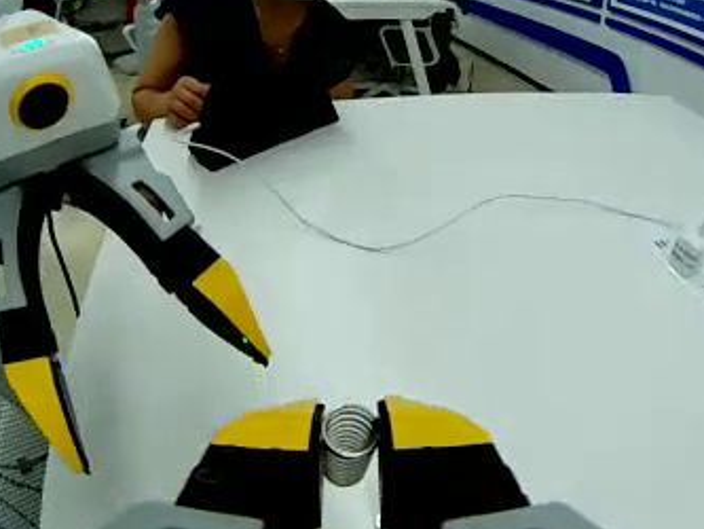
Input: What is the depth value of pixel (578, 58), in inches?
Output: 101.7 in
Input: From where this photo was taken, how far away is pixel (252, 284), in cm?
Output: 38.0 cm
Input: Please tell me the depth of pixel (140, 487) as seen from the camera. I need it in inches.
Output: 9.2 in
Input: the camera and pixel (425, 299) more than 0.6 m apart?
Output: no
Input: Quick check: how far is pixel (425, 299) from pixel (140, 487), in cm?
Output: 26.1 cm
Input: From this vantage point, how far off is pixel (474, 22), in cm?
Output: 388.5 cm
